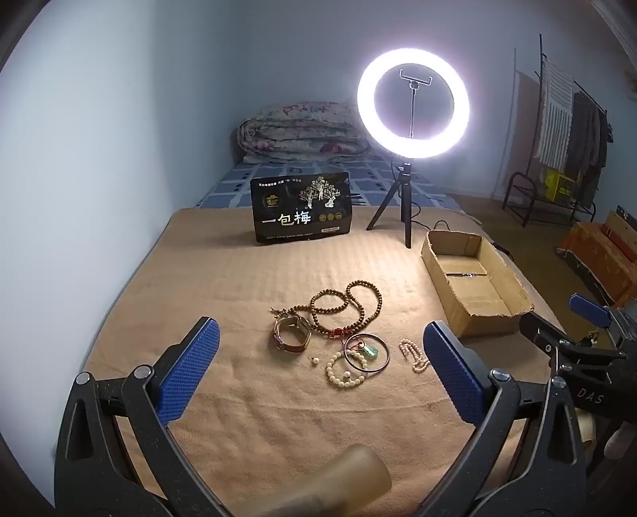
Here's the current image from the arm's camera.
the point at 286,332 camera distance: 37 centimeters
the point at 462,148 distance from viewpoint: 172 centimeters
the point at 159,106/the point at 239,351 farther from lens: The point at 159,106
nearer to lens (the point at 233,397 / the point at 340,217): The point at 233,397
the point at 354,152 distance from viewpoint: 127 centimeters
